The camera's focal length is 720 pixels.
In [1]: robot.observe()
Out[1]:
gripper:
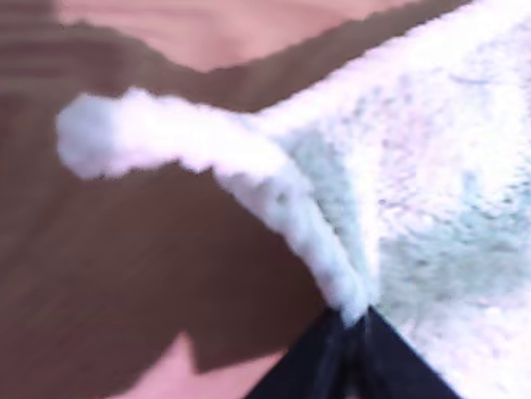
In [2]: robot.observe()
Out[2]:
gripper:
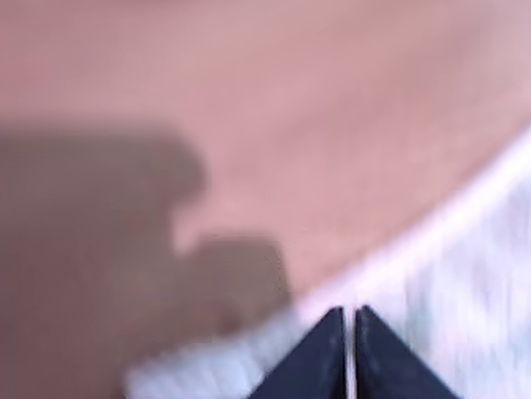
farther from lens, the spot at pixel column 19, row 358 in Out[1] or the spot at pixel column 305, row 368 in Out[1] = The spot at pixel column 19, row 358 in Out[1]
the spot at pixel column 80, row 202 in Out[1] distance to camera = 0.171 m
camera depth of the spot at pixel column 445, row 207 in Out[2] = 0.292 m
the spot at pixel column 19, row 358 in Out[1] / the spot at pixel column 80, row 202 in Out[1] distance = 0.037 m
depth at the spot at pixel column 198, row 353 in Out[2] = 0.266 m
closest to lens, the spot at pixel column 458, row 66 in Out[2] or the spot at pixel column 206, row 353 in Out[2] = The spot at pixel column 206, row 353 in Out[2]
